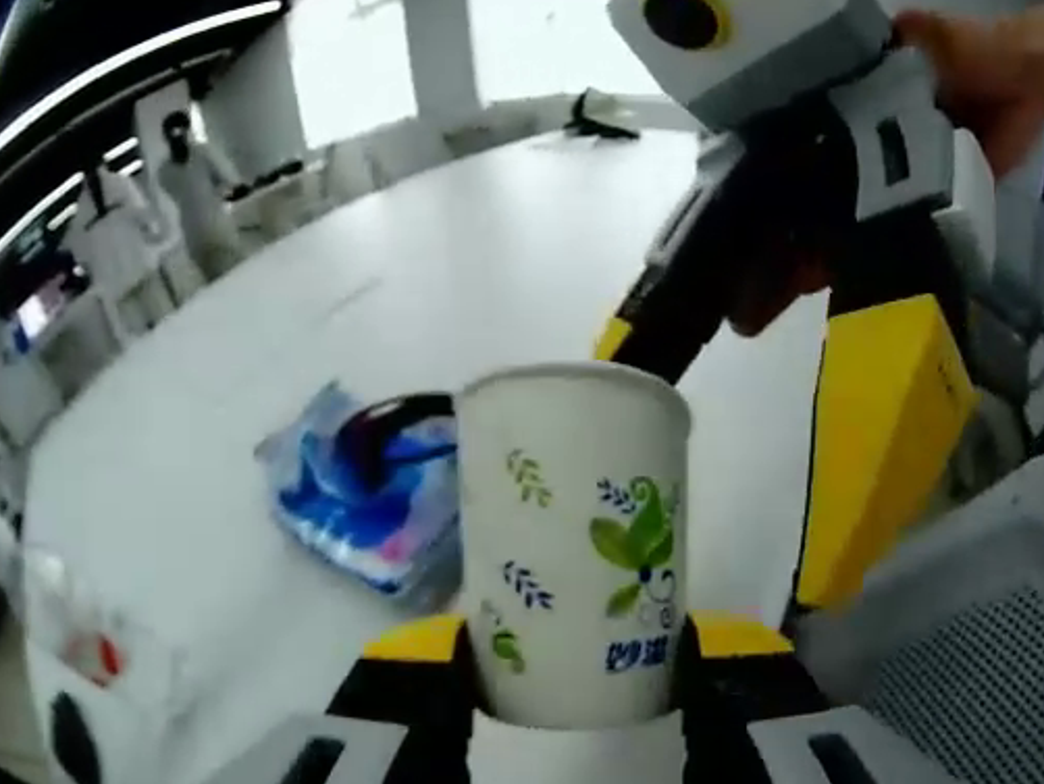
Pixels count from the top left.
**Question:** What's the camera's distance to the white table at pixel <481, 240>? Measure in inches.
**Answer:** 24.4 inches

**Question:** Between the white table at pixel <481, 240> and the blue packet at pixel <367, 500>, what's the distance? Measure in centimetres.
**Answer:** 49.7 centimetres

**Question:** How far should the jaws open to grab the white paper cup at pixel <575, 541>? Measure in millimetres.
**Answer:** 51 millimetres

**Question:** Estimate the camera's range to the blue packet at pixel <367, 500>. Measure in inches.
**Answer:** 9.7 inches

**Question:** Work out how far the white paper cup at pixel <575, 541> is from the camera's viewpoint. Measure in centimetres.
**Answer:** 8.6 centimetres

